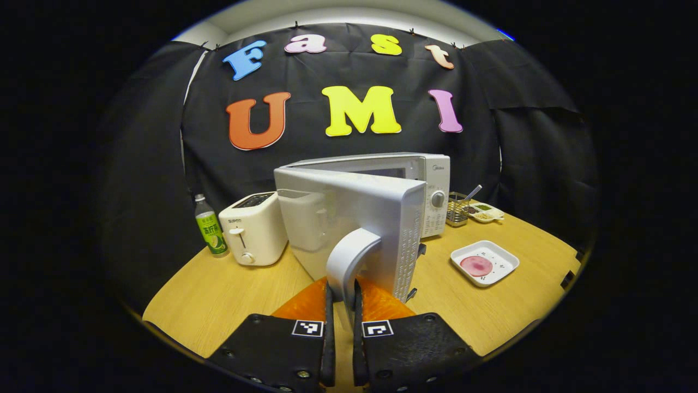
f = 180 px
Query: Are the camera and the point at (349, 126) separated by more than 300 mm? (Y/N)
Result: Y
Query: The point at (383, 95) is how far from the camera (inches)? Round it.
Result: 26 in
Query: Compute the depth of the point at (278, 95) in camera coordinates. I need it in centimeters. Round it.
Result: 59 cm
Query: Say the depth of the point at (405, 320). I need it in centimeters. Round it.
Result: 6 cm
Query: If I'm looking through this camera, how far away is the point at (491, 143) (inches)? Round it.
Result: 28 in
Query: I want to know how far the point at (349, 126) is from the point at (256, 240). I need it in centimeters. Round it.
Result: 61 cm
